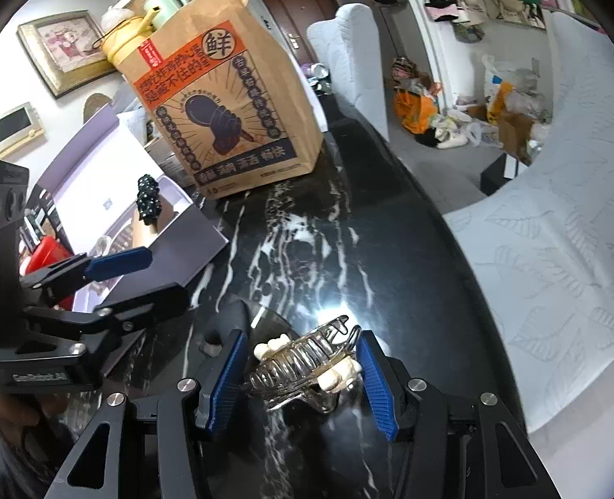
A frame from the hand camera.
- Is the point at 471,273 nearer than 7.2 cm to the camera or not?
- No
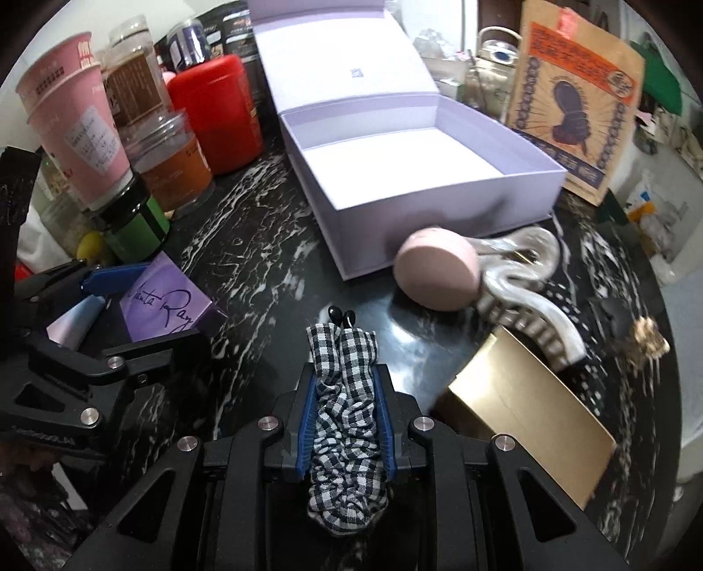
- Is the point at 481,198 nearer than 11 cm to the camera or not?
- No
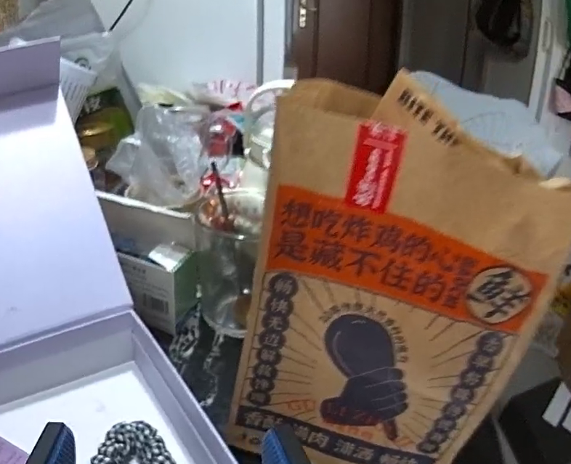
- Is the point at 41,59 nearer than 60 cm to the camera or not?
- Yes
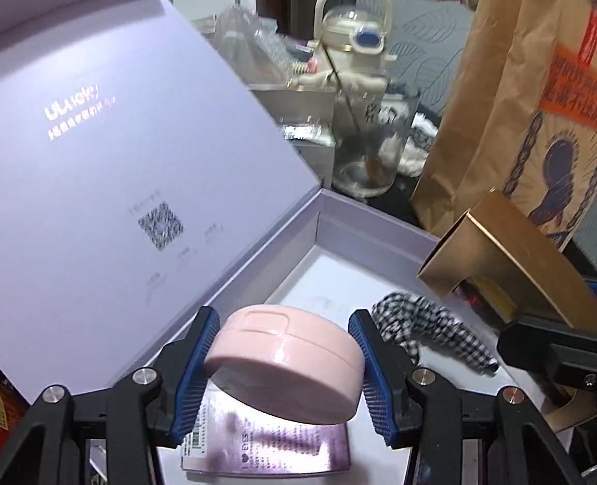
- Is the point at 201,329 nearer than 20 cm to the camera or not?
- Yes
